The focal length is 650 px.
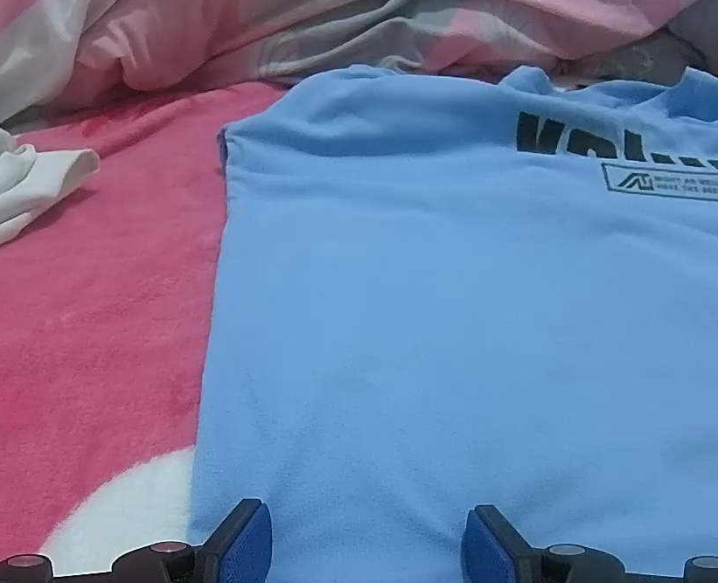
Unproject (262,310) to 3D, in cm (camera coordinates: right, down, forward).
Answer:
(-3.2, 0.6, 21.6)

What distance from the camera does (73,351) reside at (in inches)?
8.10

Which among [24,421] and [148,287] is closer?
[24,421]

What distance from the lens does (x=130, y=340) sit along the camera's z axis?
211mm

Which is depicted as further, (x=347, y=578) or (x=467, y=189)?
(x=467, y=189)

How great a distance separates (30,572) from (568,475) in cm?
12.7

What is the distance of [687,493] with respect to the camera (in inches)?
5.87

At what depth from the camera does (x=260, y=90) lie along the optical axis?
0.481 metres

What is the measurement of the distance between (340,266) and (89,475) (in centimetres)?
11.9

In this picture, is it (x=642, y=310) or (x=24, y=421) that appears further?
(x=642, y=310)

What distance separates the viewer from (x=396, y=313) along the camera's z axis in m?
0.217

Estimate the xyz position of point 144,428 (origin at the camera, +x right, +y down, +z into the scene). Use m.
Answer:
(-0.061, 0.038, 0.175)

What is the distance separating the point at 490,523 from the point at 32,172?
0.990 ft

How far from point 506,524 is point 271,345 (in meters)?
0.101

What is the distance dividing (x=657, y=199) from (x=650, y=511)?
205 millimetres

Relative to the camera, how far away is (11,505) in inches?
5.86

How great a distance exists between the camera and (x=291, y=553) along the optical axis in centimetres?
13.8

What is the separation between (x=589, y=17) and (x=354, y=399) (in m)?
0.430

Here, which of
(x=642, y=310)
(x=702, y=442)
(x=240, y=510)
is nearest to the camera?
(x=240, y=510)

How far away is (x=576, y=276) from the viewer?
0.777 feet

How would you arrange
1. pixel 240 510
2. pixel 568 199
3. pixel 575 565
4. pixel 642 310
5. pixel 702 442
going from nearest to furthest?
pixel 575 565, pixel 240 510, pixel 702 442, pixel 642 310, pixel 568 199

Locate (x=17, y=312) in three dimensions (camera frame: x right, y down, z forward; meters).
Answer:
(-0.132, 0.005, 0.229)

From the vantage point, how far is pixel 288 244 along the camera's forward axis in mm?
254
